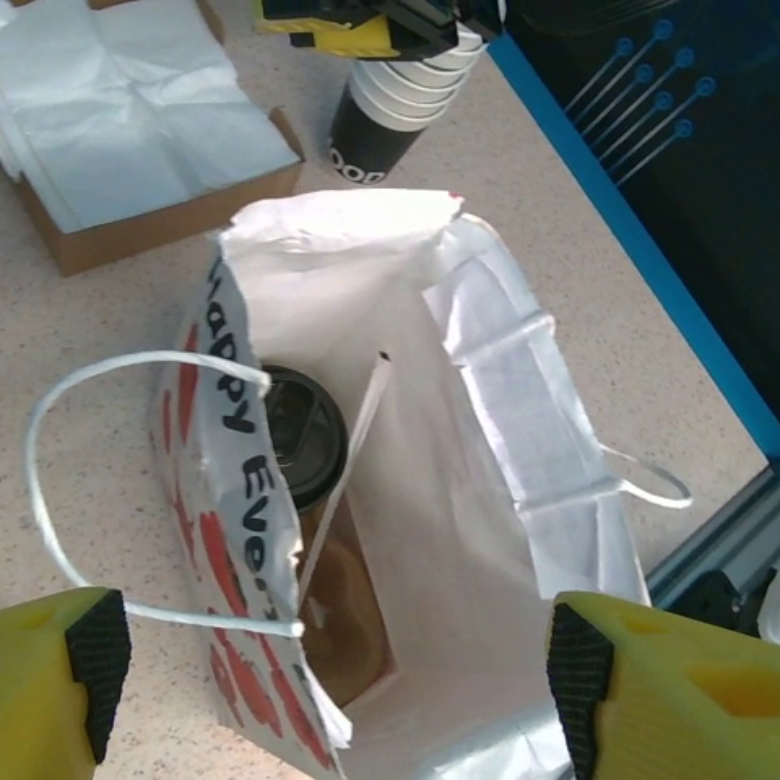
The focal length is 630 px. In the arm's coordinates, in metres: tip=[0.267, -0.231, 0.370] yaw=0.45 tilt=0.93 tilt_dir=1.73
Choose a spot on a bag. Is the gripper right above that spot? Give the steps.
Bag: at (481, 491)
Where the gripper would land: (135, 648)
Gap right in the image ≈ 0.136 m
Gap up in the image ≈ 0.070 m
Image right, in the arm's axes = (cos(yaw), sin(yaw)) = (cos(0.45), sin(0.45)) = (0.900, 0.435)
Image up, in the arm's axes = (-sin(yaw), cos(yaw)) = (-0.435, 0.900)
Move = gap right · image right + gap up · image up = 0.136 · (0.900, 0.435) + 0.070 · (-0.435, 0.900) = (0.092, 0.122) m
Target = tip + move = (0.267, -0.231) + (0.092, 0.122) = (0.359, -0.109) m
Distance to move = √(0.092² + 0.122²) = 0.153 m
Lined up (within 0.02 m)? 0.153 ≥ 0.02, so no
